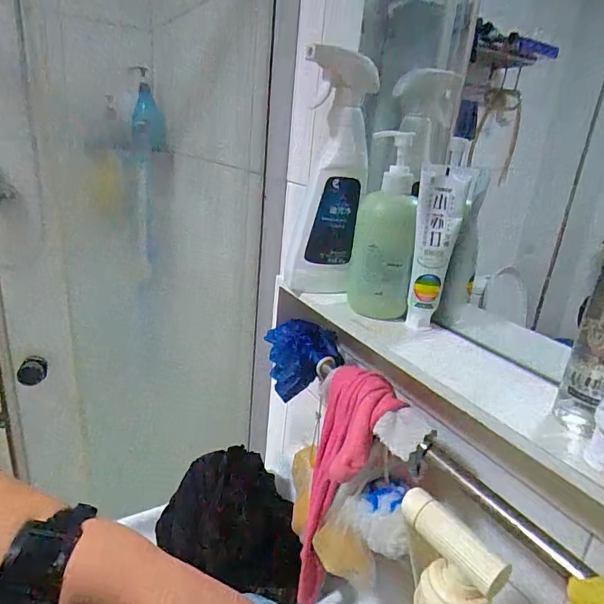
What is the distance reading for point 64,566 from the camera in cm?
26.5

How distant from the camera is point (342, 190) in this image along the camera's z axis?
51.2 centimetres

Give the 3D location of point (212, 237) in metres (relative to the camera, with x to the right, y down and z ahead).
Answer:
(-0.170, -0.122, 0.845)

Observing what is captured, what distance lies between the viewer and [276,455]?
2.494 ft

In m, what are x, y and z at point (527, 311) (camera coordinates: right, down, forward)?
(0.253, 0.011, 0.501)

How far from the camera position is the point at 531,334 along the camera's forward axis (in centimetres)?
49.2

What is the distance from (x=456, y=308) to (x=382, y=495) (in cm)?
21.9

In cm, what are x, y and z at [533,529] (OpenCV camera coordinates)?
(17.3, 17.0, 33.3)

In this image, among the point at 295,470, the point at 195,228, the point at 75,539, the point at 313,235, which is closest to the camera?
the point at 75,539

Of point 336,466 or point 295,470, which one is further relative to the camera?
point 295,470

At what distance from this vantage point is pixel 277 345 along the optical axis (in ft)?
1.92

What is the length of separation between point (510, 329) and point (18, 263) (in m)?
1.00

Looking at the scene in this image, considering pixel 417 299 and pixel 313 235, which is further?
pixel 313 235

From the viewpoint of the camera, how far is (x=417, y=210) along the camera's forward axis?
0.45m

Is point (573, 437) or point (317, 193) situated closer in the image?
point (573, 437)

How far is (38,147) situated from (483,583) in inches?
38.77

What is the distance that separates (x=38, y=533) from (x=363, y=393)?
300mm

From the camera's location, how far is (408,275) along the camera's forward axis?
1.495 ft

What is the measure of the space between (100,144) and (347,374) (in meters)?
0.63

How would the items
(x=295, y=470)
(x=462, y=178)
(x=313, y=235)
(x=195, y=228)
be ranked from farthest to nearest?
(x=195, y=228) > (x=295, y=470) > (x=313, y=235) > (x=462, y=178)

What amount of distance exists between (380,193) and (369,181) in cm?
2.3

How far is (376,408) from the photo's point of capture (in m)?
0.45

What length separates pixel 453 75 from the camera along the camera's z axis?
0.57 m
